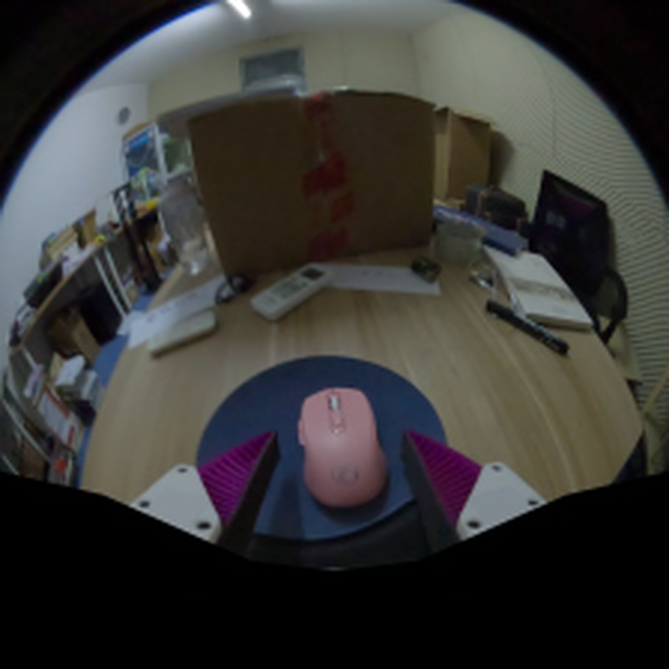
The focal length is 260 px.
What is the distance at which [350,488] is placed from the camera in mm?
155

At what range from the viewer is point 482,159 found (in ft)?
5.07

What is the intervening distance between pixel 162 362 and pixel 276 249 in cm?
26.5

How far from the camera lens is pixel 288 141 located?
0.31 m

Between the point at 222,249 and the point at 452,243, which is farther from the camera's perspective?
the point at 452,243

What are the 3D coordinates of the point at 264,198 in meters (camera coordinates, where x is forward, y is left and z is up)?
(0.366, 0.113, 0.215)

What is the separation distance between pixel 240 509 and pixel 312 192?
1.385ft

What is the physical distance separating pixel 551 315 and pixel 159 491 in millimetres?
466

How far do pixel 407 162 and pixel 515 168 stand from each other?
1865 mm

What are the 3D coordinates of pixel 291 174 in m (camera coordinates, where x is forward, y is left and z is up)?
(0.351, 0.069, 0.249)

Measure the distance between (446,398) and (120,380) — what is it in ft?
1.43

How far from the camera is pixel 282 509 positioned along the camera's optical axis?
17.0cm

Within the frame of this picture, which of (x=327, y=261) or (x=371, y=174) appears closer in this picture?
(x=371, y=174)

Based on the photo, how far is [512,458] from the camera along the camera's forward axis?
179 mm

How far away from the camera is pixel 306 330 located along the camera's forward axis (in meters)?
0.34

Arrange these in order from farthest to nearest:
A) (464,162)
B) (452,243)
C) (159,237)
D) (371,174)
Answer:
(159,237), (464,162), (452,243), (371,174)

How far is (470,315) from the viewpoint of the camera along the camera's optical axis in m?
0.33

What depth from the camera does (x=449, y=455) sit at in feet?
0.37

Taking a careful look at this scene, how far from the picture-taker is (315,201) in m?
0.39

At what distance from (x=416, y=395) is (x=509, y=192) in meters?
2.21

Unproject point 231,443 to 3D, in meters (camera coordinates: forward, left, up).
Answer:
(0.218, 0.098, -0.104)

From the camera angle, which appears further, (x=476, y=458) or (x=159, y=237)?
(x=159, y=237)

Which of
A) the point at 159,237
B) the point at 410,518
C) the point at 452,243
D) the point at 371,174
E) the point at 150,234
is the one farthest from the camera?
the point at 159,237
